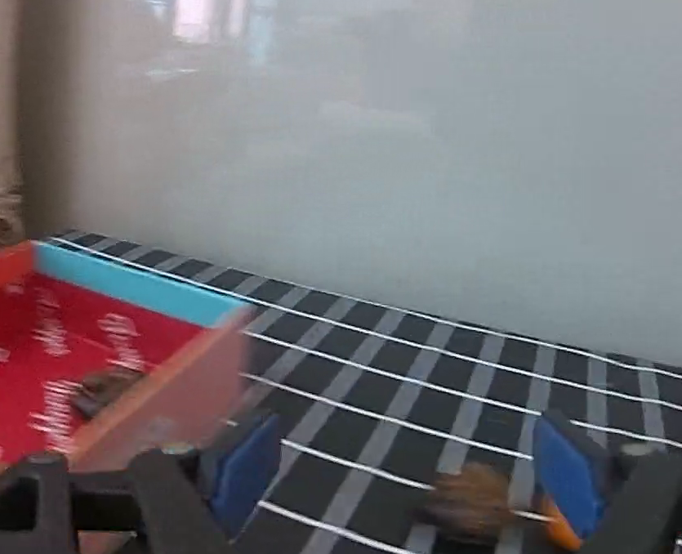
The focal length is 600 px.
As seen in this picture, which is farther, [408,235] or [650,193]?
[408,235]

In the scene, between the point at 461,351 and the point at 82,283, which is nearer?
the point at 82,283

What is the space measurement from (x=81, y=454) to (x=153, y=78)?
438 mm

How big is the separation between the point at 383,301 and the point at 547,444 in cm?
41.2

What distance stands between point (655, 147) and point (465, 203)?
0.524 ft

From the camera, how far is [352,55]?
18.71 inches

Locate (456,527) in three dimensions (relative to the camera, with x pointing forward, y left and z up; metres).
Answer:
(0.244, -0.048, -0.108)

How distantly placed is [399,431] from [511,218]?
0.217 m

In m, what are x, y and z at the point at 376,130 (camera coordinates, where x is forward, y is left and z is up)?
(0.487, -0.028, 0.120)

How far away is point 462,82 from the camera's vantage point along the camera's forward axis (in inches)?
17.78

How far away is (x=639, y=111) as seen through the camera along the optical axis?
410 mm

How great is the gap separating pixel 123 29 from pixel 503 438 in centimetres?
50.5

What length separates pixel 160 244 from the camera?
597mm

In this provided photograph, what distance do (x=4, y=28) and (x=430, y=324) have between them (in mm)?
509

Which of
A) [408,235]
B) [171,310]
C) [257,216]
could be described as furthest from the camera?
[257,216]

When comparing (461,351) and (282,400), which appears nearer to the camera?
(282,400)

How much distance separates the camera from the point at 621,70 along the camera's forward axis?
0.405m

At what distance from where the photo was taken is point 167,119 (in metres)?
0.554

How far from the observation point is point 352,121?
0.492 meters

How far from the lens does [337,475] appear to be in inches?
11.53

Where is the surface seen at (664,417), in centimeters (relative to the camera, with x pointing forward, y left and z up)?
(35.6, -21.3, -9.5)

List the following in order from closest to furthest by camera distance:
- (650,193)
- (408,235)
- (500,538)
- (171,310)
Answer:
(500,538), (171,310), (650,193), (408,235)

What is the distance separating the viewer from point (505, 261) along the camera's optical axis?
0.481 m
